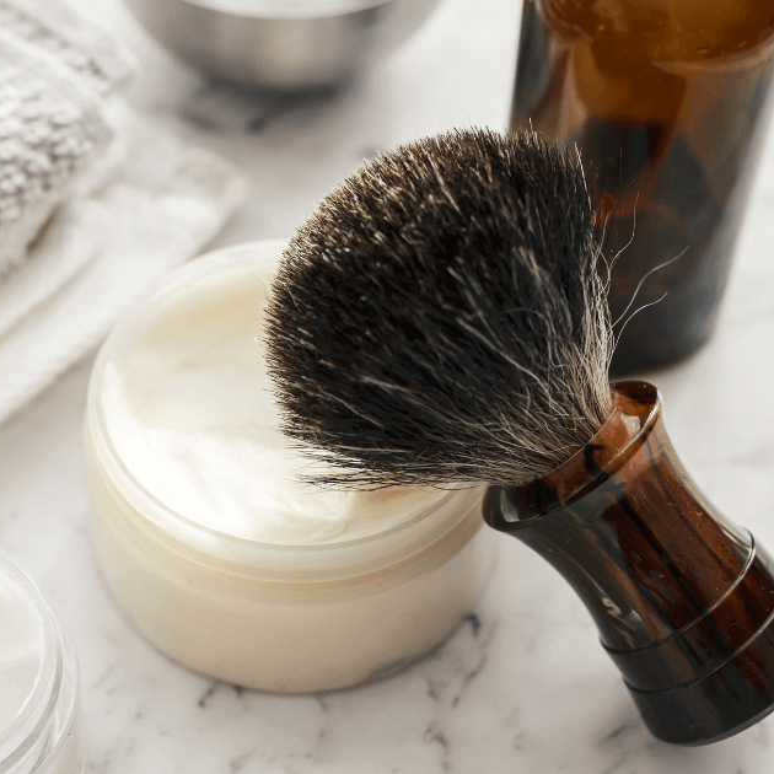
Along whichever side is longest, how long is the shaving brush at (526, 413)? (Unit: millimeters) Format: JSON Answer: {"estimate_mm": 100}
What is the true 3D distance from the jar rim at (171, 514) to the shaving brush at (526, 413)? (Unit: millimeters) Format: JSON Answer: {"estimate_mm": 62}
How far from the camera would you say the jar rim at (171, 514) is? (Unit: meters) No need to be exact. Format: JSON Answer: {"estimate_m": 0.29}
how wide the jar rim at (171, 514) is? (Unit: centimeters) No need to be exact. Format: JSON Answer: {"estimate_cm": 6}
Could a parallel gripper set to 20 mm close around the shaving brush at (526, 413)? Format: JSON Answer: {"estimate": false}
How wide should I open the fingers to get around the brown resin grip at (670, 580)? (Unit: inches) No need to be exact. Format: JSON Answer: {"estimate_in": 1}
